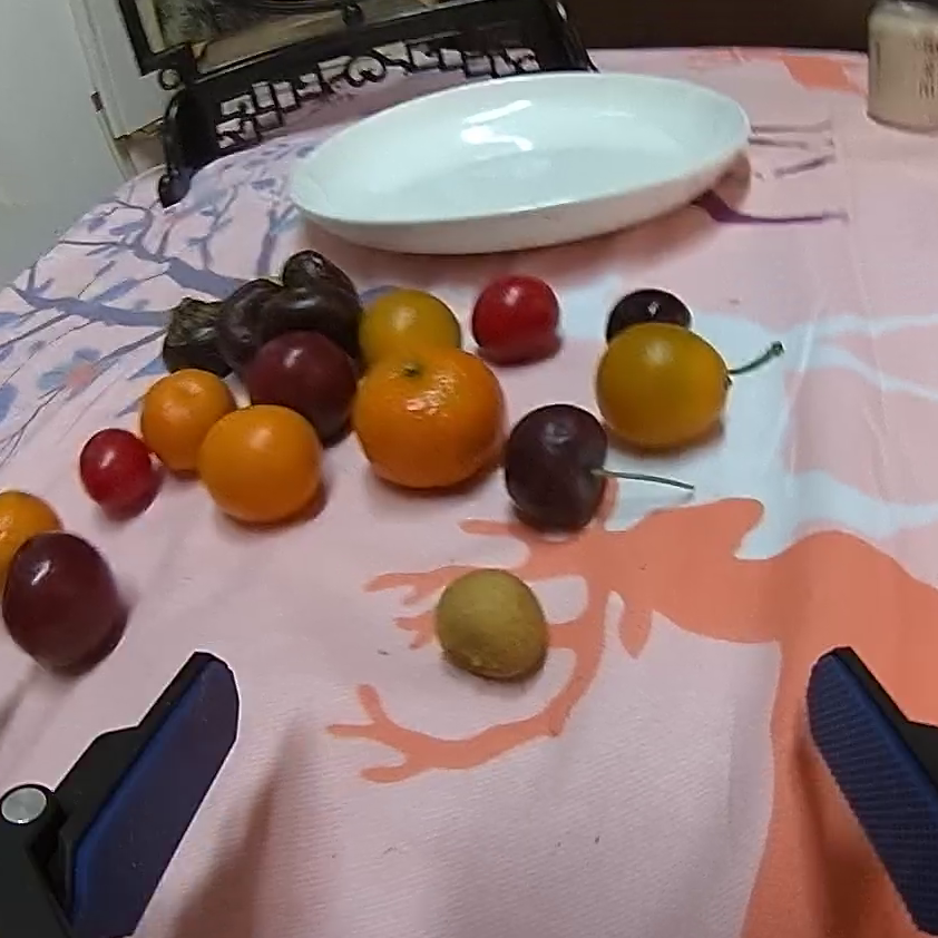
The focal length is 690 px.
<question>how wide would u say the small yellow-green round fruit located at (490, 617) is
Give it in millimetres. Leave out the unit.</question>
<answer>25</answer>
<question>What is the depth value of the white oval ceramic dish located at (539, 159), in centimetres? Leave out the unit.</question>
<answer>38.5</answer>
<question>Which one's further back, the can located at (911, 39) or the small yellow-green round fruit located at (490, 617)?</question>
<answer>can</answer>
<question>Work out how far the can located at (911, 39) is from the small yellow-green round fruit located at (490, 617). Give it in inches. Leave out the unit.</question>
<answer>18.1</answer>
